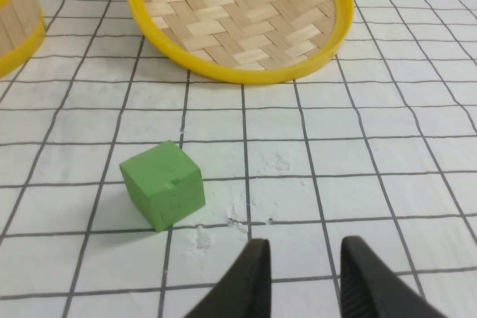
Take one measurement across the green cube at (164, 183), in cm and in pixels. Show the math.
True size ≈ 4.6 cm
Opposite edges: (144, 151), (185, 216)
Apparent size = sqrt((185 - 144)^2 + (216 - 151)^2) = 77 px
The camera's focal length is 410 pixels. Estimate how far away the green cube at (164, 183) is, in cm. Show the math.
Distance from the camera = focal length * true size / apparent size = 410 * 4.6 / 77 = 24.5 cm
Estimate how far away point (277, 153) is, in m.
0.30
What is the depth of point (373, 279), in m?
0.09
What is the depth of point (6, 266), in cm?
22.5
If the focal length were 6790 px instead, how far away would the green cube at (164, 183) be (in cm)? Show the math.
Distance from the camera = focal length * true size / apparent size = 6790 * 4.6 / 77 = 405.6 cm
